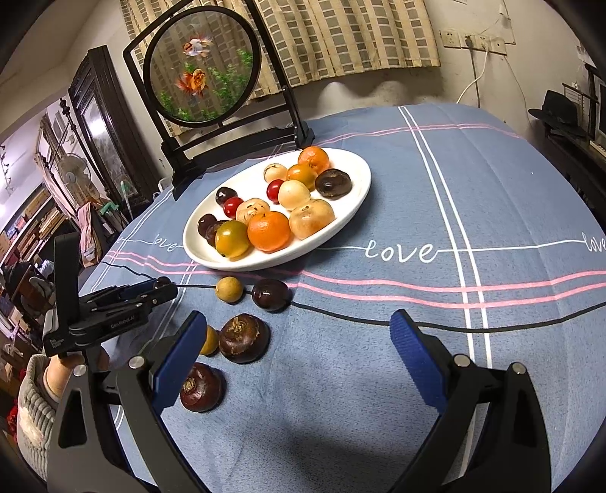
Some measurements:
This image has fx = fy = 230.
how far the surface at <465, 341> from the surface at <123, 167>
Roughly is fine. 1856 mm
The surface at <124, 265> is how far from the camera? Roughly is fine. 356 mm
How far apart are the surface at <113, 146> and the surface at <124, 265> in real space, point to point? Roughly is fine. 1426 mm
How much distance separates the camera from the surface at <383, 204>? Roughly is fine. 243 mm
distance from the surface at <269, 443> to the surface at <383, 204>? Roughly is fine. 247 mm
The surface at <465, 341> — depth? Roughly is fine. 117 mm
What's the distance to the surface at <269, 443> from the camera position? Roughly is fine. 111 mm
